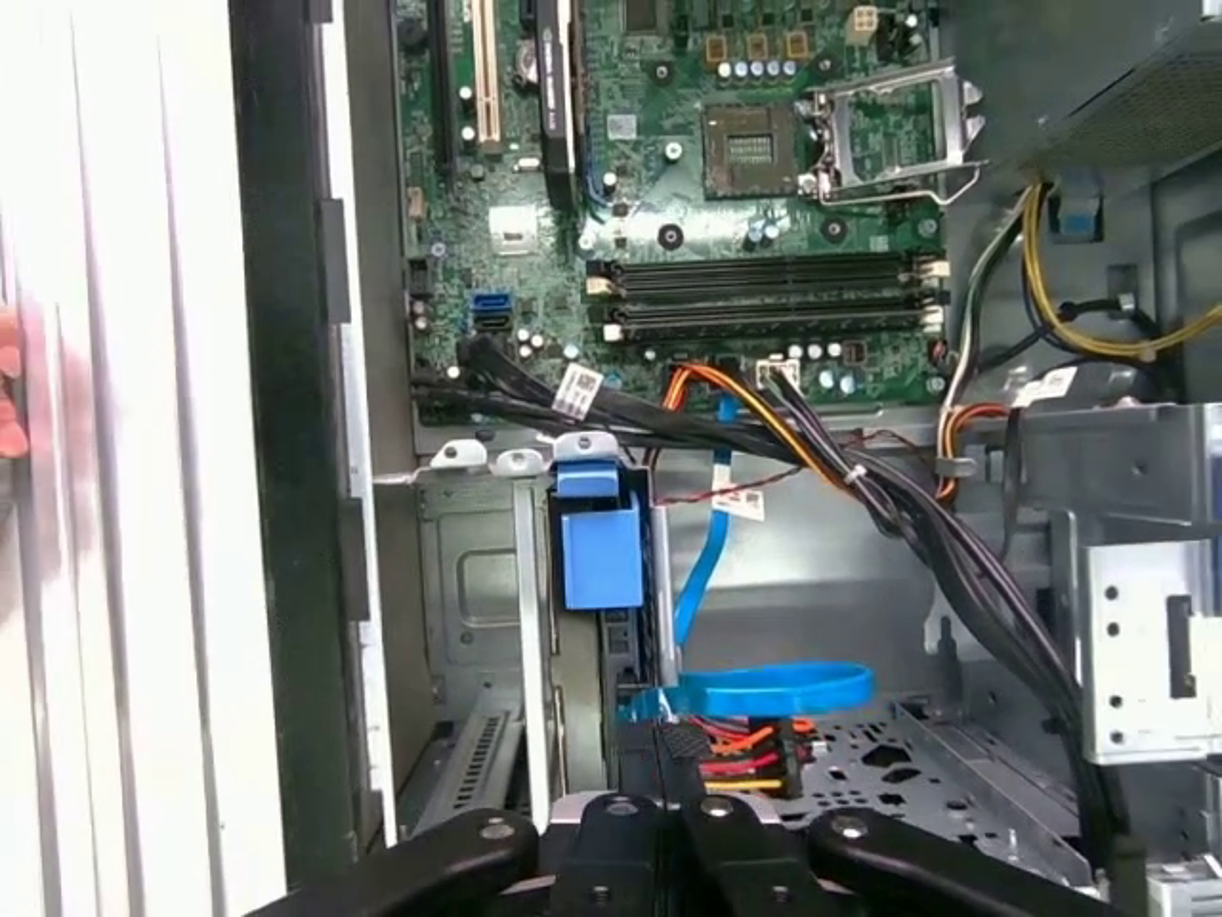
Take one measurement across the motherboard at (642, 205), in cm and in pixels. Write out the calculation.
Physical size ≈ 24.1 cm
Opposite edges: (405, 205), (936, 205)
Apparent size = 936 − 405 = 531 px
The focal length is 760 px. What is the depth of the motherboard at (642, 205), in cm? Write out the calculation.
Depth = focal length × physical size / apparent size = 760 × 24.1 / 531 = 34.5 cm
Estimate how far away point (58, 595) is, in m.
0.359
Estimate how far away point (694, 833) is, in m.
0.109
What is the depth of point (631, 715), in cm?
21.0
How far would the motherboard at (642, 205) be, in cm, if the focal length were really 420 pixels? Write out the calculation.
Depth = focal length × physical size / apparent size = 420 × 24.1 / 531 = 19.1 cm
